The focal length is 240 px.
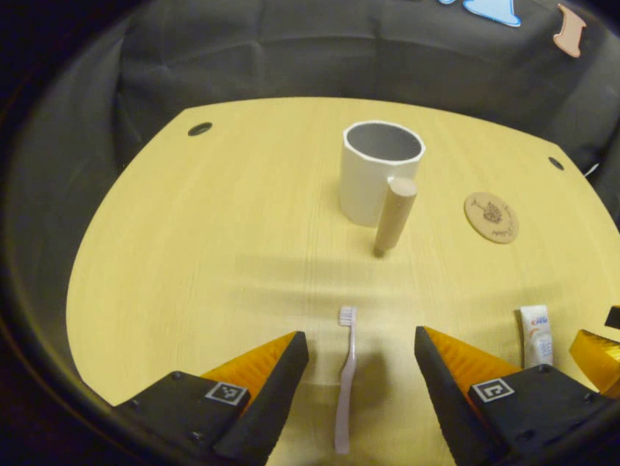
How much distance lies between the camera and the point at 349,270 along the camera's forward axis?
235mm

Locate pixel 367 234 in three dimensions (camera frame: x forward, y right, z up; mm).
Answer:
(263, 65, -2)

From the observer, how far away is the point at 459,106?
0.498 m

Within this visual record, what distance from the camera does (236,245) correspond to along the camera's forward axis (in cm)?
26.8

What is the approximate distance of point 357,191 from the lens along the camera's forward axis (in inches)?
9.17

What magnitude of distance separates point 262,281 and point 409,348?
6.45 inches

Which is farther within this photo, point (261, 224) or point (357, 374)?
point (261, 224)

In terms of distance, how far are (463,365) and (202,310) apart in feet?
0.780

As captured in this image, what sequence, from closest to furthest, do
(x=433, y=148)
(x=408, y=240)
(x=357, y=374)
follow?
(x=357, y=374) → (x=408, y=240) → (x=433, y=148)

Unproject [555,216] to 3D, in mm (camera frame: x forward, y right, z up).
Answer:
(252, 441, 30)

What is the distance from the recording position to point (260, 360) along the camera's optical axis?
4.36 inches

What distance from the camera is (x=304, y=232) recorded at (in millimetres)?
270

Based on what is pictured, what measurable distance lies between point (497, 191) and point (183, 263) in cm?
48.3

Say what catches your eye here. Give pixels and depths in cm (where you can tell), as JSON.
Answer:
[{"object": "cup", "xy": [373, 170], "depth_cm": 19.9}, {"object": "toothbrush", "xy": [346, 377]}, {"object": "coaster", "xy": [491, 216]}, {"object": "table", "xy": [214, 236], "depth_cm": 27.9}]

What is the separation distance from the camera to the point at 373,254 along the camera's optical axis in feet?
0.798

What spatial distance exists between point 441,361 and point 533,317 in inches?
7.66

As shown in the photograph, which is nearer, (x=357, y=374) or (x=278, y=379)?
(x=278, y=379)

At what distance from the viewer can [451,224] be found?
10.09 inches
